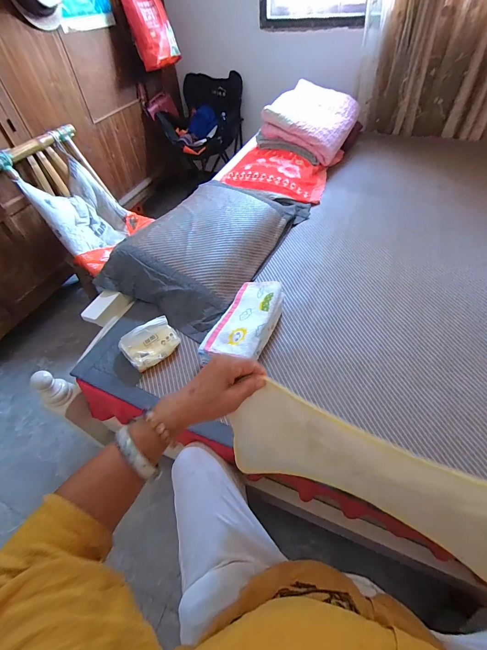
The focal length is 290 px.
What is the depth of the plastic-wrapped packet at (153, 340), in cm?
69.9
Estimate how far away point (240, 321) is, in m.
0.674
